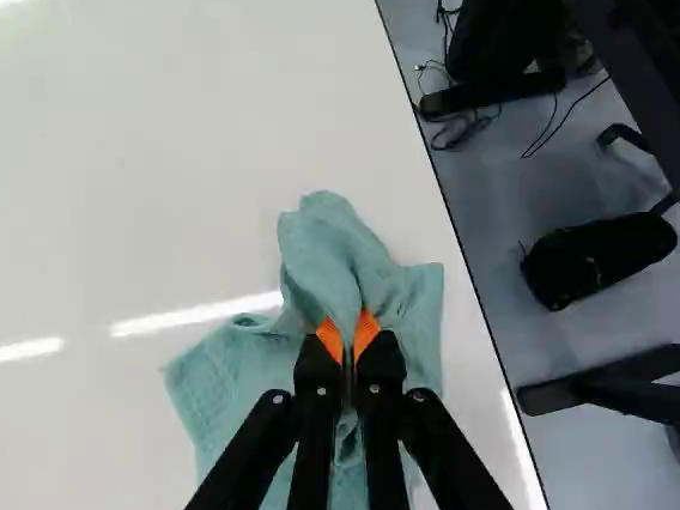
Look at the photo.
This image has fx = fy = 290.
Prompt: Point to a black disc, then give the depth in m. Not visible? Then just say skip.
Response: skip

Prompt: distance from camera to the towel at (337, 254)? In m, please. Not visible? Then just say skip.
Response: 0.193

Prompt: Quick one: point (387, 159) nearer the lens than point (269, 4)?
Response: Yes.

